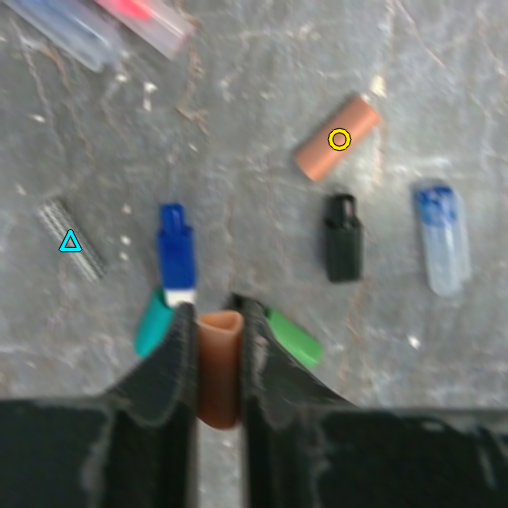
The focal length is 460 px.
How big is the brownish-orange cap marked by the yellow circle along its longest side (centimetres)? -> ~3.0 cm
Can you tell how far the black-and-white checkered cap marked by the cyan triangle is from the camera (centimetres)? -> ~17.9 cm
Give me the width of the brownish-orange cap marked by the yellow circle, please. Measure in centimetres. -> ~1.2 cm
